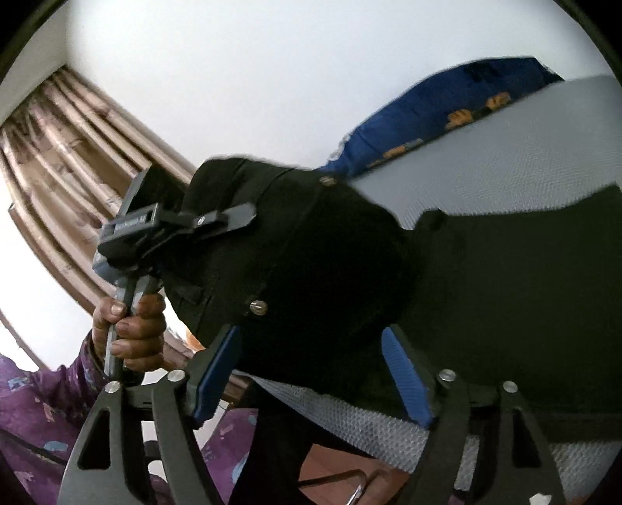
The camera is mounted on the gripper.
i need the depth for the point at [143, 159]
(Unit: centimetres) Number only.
92.7
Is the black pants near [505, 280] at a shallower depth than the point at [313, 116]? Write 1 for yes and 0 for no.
1
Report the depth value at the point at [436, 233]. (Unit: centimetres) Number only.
24.8
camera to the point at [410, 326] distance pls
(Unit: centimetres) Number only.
20.2
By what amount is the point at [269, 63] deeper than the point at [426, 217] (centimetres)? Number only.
25.2
